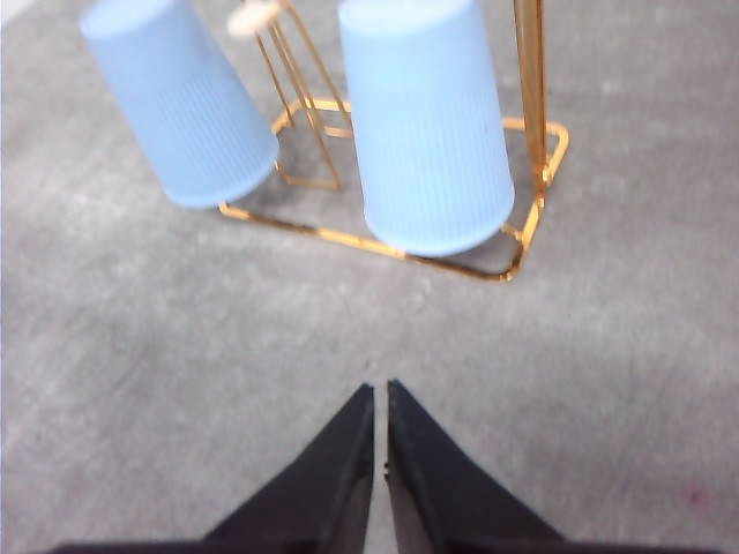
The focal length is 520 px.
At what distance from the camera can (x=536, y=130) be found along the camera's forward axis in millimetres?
278

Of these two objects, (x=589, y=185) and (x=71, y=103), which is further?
(x=71, y=103)

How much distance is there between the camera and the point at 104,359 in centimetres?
33.7

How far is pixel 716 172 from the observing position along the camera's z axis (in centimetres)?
30.2

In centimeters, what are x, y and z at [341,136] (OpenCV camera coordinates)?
(-3.0, -10.9, 40.9)

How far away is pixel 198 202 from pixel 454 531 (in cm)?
30.4

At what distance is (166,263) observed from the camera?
14.76 inches

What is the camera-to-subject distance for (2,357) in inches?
14.24

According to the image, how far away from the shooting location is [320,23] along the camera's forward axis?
0.523m

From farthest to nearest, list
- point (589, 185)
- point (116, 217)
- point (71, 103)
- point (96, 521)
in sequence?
1. point (71, 103)
2. point (116, 217)
3. point (589, 185)
4. point (96, 521)

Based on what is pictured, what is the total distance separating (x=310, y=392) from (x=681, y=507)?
0.179 metres

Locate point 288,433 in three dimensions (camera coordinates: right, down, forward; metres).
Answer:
(-0.048, 0.083, 0.275)

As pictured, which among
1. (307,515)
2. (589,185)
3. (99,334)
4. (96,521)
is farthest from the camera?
(99,334)

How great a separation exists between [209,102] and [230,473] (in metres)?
0.202

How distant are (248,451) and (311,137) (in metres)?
0.250

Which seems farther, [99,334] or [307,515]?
[99,334]

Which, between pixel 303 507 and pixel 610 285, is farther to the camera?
pixel 610 285

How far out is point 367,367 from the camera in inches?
11.23

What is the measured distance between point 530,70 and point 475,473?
0.718ft

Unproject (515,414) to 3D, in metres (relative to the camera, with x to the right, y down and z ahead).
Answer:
(0.065, 0.067, 0.250)

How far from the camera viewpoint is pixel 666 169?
31.2 cm

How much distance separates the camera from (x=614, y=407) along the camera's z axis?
0.791 feet

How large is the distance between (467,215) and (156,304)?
0.732 feet
